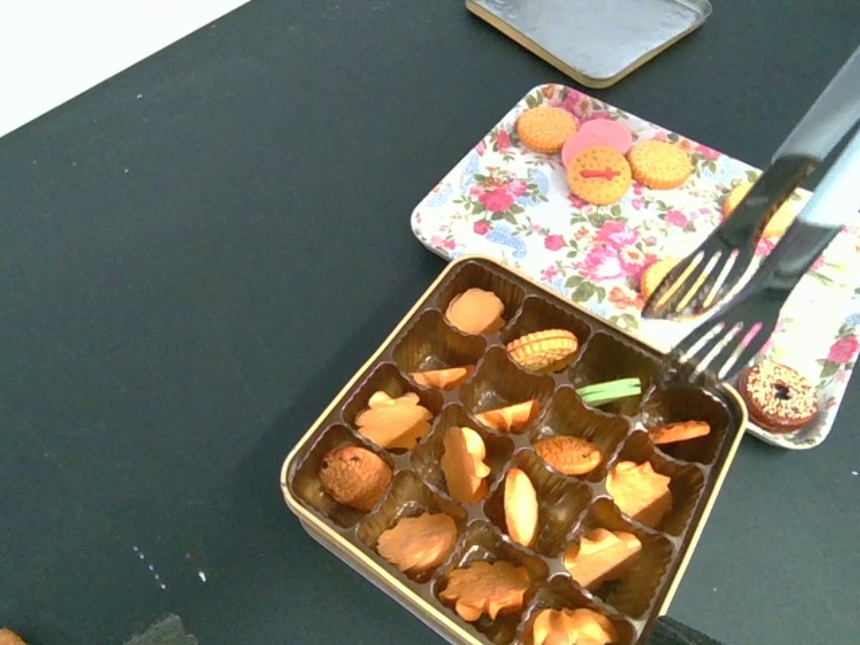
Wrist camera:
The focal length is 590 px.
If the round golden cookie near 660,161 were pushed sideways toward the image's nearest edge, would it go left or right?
right
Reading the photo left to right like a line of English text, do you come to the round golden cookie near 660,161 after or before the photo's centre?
after
